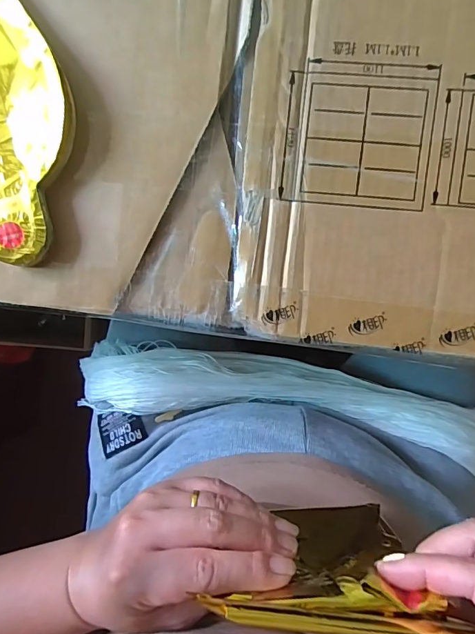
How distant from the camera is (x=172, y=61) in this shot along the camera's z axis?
0.245 m

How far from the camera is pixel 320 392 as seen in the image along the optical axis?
1.369 feet

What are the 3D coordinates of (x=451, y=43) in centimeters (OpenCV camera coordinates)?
(12.0, -15.3, 23.6)

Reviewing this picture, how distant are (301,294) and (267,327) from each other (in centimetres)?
2.8

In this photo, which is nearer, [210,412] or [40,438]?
[210,412]

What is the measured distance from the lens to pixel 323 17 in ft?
0.788

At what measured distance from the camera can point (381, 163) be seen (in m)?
0.242

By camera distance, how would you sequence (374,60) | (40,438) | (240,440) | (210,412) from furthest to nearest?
(40,438) → (210,412) → (240,440) → (374,60)

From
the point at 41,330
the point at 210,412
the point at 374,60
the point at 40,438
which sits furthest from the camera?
the point at 40,438

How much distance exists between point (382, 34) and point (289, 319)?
0.170 m

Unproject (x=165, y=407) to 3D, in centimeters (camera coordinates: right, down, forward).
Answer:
(-7.0, 8.7, 39.6)

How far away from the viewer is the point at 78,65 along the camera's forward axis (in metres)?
0.250

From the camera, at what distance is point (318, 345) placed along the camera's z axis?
248mm

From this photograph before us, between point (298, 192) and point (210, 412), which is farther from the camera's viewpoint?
point (210, 412)

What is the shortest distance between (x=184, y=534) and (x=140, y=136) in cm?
22.5

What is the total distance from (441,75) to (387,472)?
11.40 inches

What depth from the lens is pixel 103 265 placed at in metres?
0.248

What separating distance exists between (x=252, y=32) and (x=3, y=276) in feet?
0.696

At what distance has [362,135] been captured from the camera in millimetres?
241

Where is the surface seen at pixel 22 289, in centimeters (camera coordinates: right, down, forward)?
(-13.5, -1.7, 25.4)

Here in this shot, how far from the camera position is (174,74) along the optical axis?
0.803 ft

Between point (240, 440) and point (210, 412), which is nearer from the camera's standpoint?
point (240, 440)

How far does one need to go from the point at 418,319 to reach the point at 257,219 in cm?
11.0
